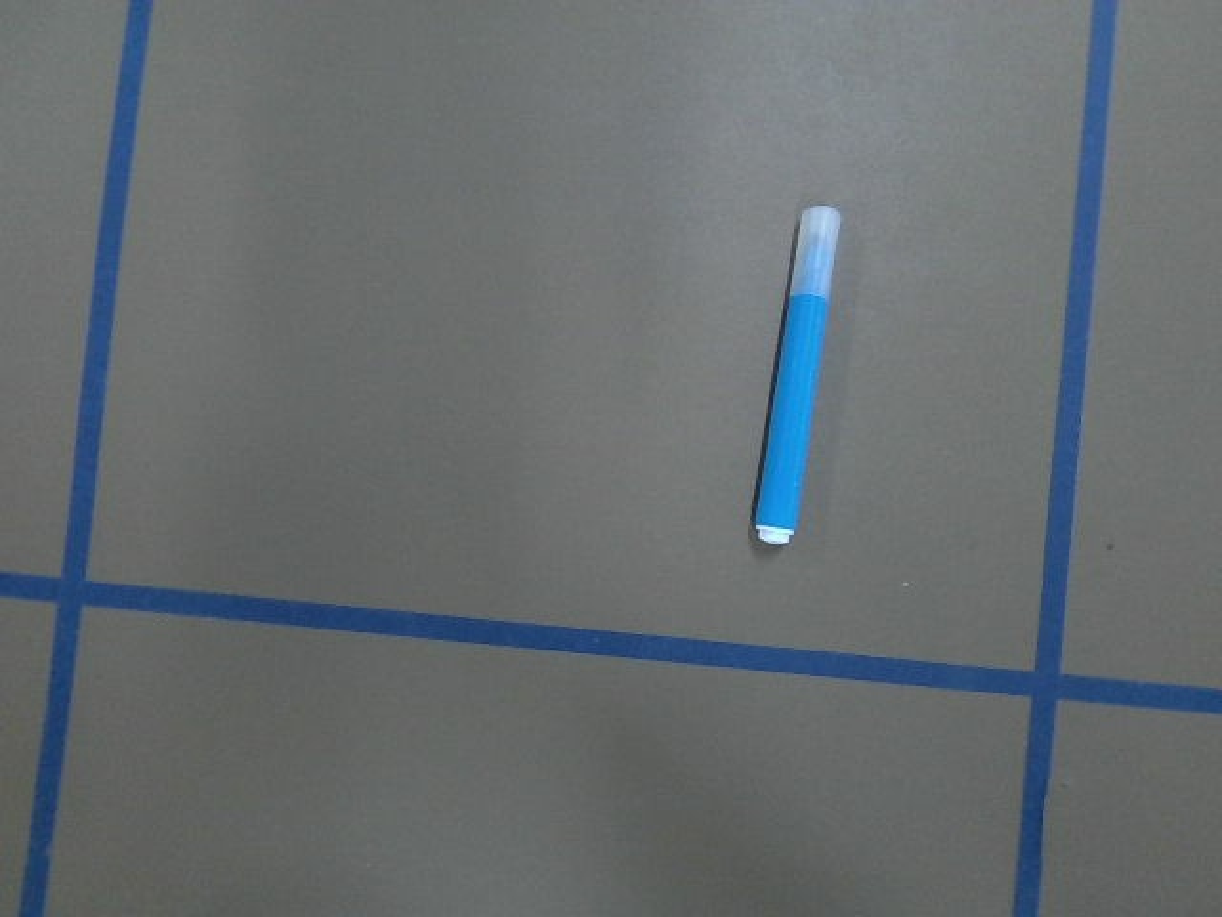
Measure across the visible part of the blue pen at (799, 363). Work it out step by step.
Real size ≈ 13.4 cm
Edges: (773, 544), (822, 207)
Size in pixels = √((822 - 773)² + (544 - 207)²) = 341 px
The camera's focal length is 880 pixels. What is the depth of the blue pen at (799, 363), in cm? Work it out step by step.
Distance from the camera = focal length × real size / size in pixels = 880 × 13.4 / 341 = 34.6 cm
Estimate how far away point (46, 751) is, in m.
0.355
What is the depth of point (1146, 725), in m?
0.348
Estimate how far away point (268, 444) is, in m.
0.359
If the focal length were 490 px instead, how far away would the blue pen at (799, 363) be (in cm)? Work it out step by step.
Distance from the camera = focal length × real size / size in pixels = 490 × 13.4 / 341 = 19.3 cm
